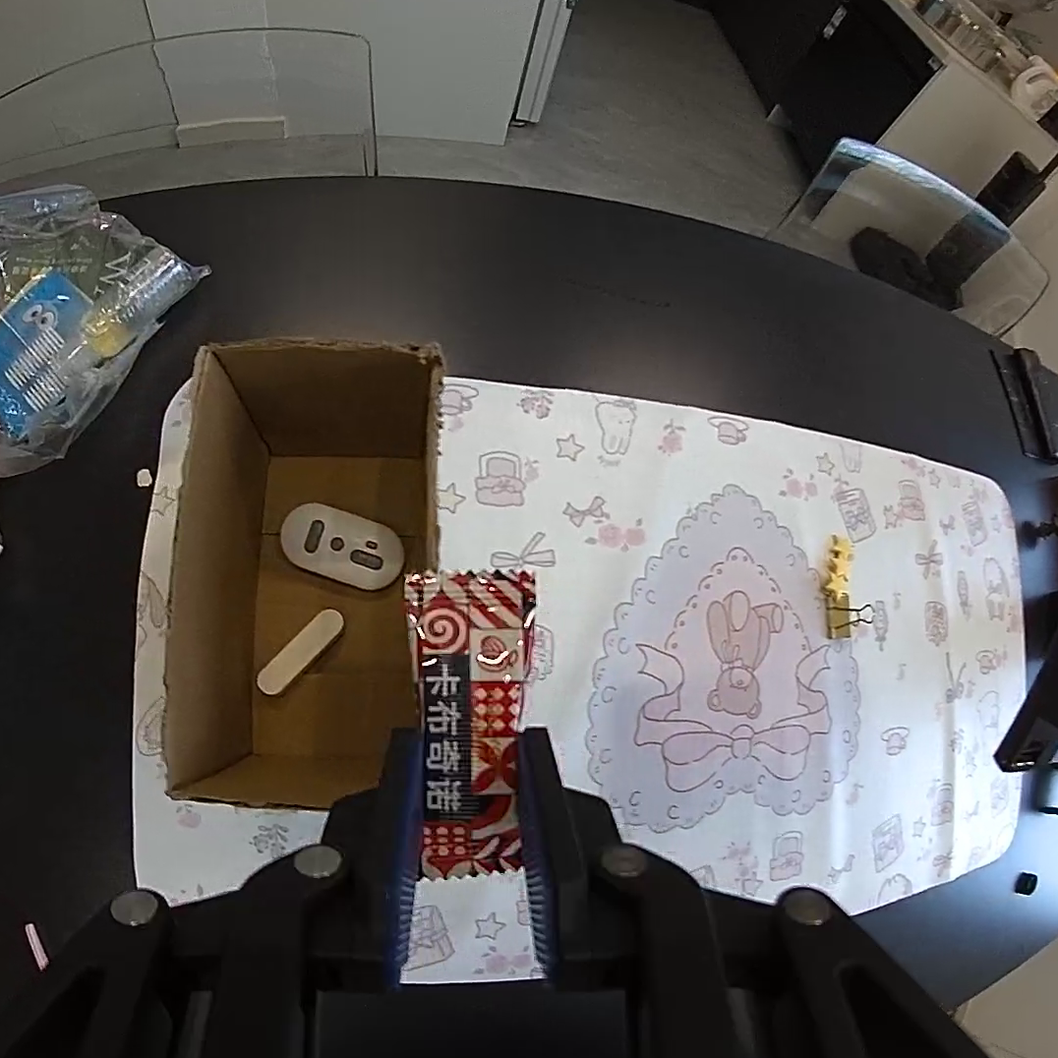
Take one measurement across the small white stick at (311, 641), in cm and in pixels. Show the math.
Real size: about 6.5 cm
Endpoints: (260, 692), (340, 614)
Size in the image = sqrt((340 - 260)^2 + (692 - 614)^2) = 112 px
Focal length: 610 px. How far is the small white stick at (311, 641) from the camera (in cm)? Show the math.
Depth = focal length * real size / size in the image = 610 * 6.5 / 112 = 35.4 cm
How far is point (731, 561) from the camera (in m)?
0.396
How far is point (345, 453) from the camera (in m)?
0.363
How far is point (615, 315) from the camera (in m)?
0.419
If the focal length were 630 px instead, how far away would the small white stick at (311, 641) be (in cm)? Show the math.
Depth = focal length * real size / size in the image = 630 * 6.5 / 112 = 36.6 cm
